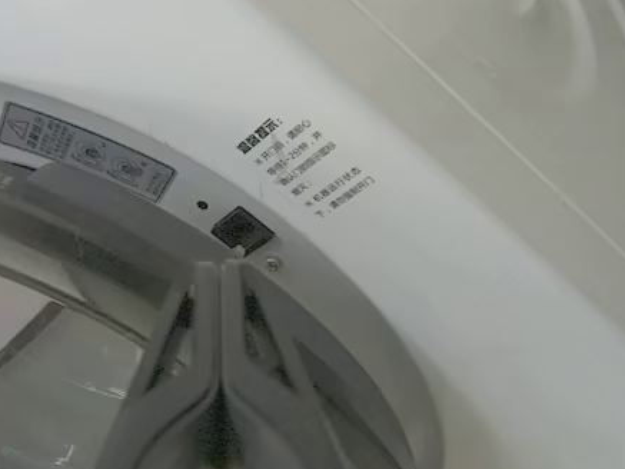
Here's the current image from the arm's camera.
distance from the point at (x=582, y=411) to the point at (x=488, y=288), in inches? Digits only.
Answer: 3
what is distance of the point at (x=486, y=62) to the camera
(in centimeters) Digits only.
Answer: 32
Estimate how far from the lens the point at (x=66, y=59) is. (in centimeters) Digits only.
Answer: 23
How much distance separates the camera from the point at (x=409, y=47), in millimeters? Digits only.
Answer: 274
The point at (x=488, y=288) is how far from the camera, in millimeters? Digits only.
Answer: 272
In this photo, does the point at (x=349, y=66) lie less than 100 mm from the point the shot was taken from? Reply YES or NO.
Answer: NO.
